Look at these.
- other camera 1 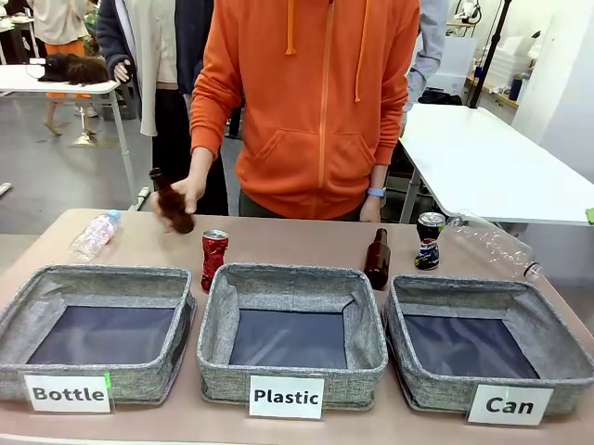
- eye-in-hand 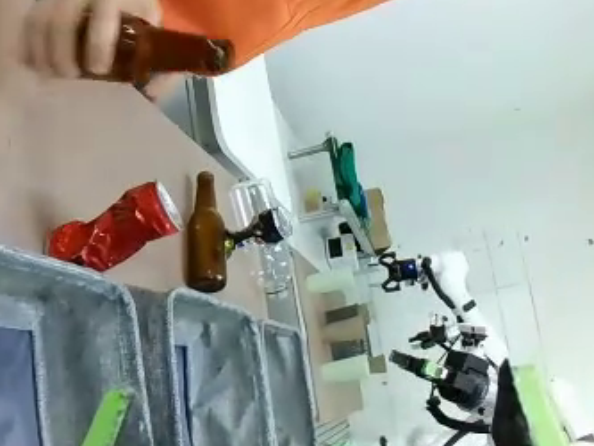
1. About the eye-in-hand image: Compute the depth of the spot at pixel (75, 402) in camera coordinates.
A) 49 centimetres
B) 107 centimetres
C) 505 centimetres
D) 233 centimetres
A
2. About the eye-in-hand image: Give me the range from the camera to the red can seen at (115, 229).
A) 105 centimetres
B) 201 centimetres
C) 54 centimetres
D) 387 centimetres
C
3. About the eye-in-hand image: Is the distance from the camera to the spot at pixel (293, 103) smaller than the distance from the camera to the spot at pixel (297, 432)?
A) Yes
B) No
B
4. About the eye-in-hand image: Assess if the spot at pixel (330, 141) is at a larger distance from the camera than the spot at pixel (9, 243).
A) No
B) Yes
B
